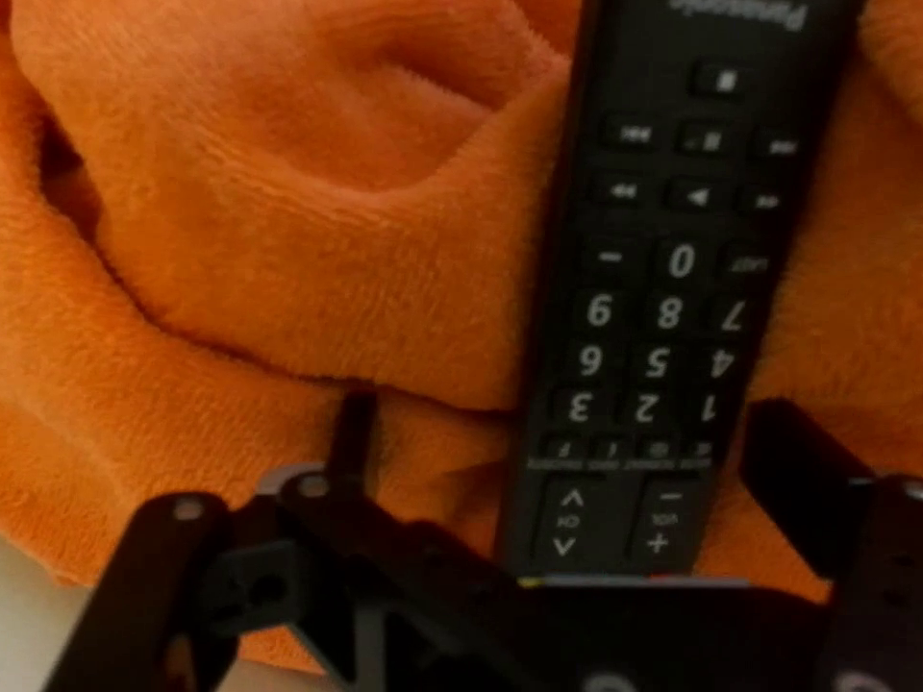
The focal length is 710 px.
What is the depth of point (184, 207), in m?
0.125
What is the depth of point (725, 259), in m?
0.133
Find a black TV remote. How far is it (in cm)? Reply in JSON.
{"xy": [706, 75], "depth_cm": 11.9}
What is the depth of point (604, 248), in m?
0.129
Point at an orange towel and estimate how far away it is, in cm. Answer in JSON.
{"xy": [206, 193], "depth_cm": 12.1}
